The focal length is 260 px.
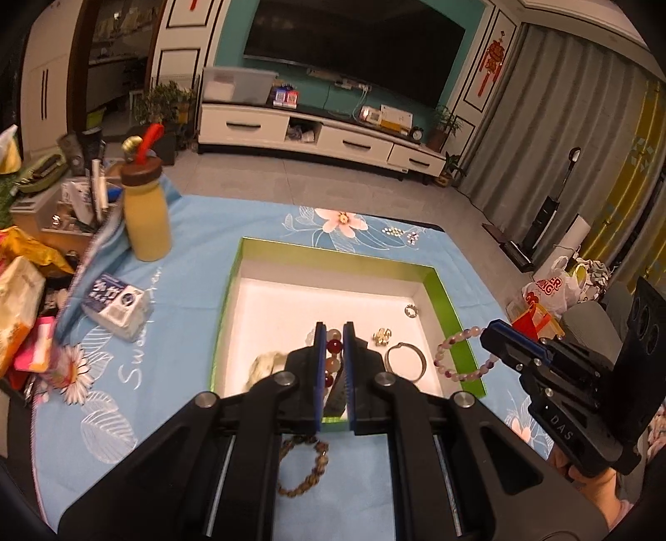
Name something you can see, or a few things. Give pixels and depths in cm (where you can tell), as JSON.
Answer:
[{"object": "green-rimmed box", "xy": [441, 291], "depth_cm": 33.9}, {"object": "yellow bottle", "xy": [147, 212], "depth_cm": 26.6}, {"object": "gold trinket", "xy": [382, 336], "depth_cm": 32.4}, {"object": "small carton", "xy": [118, 306], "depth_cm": 21.2}, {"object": "brown bead bracelet", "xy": [303, 470]}, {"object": "small ring", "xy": [410, 310]}]

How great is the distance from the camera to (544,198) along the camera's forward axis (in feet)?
5.33

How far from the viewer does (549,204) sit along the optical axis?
1407mm

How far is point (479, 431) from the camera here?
0.05m

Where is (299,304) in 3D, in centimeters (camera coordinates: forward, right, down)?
(33.8, -4.5, 5.4)

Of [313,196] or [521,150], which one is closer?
[313,196]

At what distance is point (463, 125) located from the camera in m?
2.11

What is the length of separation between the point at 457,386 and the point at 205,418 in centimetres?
30.6

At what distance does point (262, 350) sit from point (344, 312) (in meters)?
0.13

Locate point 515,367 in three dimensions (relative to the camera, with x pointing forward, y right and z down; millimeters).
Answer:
(132, 125, 71)

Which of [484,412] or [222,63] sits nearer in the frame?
[484,412]

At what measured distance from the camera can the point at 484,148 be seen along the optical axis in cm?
219.5

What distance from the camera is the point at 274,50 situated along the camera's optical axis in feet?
4.31

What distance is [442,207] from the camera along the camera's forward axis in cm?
204.9

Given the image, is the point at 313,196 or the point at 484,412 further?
the point at 313,196

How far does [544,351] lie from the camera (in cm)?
12.8

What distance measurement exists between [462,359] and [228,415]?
292 mm

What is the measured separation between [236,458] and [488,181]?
2875mm
